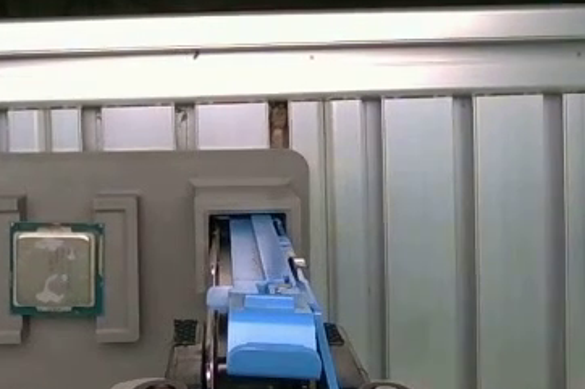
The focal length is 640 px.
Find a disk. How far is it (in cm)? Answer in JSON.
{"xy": [265, 344], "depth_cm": 12.2}
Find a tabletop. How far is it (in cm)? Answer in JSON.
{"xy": [551, 241], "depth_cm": 27.9}
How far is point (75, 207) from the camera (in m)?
0.260
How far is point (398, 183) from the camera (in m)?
0.277
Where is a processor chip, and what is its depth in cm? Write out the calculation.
Pixel: (55, 271)
Edges: (10, 268), (102, 268)
Apparent span = 102 - 10 = 92 px
Real span ≈ 3.7 cm
Depth = focal length * real span / apparent span = 640 * 3.7 / 92 = 25.7 cm
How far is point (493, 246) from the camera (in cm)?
27.9
